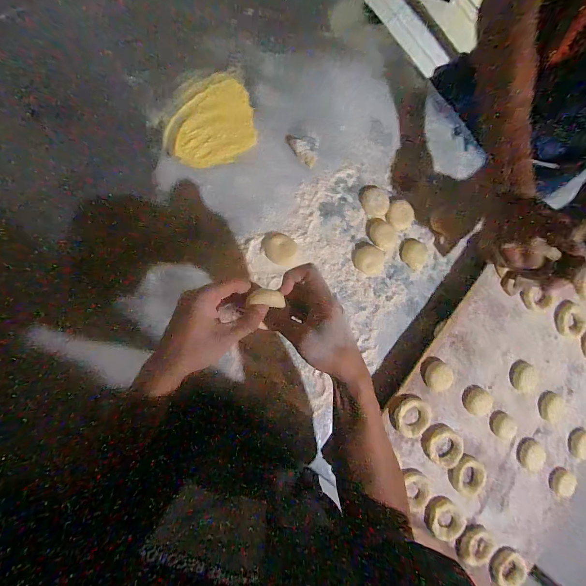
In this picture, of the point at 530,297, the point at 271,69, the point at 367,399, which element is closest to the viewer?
the point at 367,399

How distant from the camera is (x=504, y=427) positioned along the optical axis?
0.562m

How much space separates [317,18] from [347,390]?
1.852 feet

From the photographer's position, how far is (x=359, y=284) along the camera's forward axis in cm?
53.7

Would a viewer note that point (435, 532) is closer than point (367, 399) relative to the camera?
No

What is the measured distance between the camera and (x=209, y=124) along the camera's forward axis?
1.539 ft

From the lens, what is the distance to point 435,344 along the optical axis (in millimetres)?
541

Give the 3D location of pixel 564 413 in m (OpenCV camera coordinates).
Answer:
(0.530, 0.235, 0.606)

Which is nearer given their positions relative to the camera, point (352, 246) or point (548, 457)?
point (352, 246)

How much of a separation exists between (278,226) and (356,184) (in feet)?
0.514

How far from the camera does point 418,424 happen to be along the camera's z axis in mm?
515

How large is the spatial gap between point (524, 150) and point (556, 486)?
61.1 cm

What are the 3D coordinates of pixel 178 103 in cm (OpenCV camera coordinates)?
(-16.8, -27.7, 45.5)

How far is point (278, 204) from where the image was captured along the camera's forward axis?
1.657 feet

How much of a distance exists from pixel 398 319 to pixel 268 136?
380 mm

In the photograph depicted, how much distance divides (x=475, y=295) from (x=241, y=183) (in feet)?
1.464

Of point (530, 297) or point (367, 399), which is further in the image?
point (530, 297)

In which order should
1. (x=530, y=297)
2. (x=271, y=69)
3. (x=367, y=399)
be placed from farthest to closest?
(x=530, y=297) → (x=271, y=69) → (x=367, y=399)

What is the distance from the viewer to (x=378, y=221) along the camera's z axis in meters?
0.534

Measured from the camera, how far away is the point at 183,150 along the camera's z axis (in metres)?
0.460

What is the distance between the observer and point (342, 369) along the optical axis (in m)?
0.337

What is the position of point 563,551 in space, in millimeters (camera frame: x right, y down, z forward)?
(497, 476, 572)

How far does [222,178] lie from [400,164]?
0.318 m
